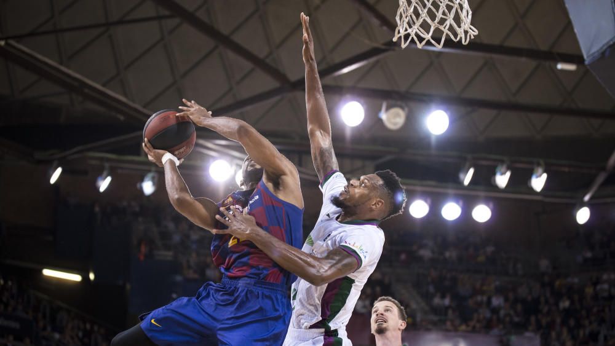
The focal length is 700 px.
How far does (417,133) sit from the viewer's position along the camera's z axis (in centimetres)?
2072

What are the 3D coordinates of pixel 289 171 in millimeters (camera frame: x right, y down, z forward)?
(-121, -12, 4652)

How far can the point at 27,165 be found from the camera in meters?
20.8

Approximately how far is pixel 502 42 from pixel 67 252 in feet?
43.7

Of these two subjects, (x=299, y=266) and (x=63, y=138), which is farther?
(x=63, y=138)

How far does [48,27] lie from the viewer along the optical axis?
680 inches

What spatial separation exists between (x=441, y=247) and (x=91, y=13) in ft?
44.0

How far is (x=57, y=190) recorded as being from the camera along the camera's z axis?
21.0 metres

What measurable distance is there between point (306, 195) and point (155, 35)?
8204 mm

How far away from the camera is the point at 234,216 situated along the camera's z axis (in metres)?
4.36

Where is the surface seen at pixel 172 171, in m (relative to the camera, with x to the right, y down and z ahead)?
(-0.93, -0.01, 4.80)

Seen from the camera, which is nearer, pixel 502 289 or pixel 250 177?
pixel 250 177

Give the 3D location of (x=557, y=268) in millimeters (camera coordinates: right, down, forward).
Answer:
(8585, 3273, 24047)

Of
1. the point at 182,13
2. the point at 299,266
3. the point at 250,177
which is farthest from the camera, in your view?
the point at 182,13

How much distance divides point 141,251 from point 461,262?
10.5 meters

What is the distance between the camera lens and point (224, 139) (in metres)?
14.7

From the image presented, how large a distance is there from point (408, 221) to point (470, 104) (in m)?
11.9

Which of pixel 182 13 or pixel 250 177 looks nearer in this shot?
pixel 250 177

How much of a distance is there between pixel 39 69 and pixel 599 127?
15.4 meters

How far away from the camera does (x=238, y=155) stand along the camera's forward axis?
14.7 metres

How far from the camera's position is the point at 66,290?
20.8 m

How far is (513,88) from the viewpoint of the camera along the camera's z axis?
1948 cm

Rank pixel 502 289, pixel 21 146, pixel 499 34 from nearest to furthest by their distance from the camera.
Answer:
pixel 21 146 → pixel 499 34 → pixel 502 289
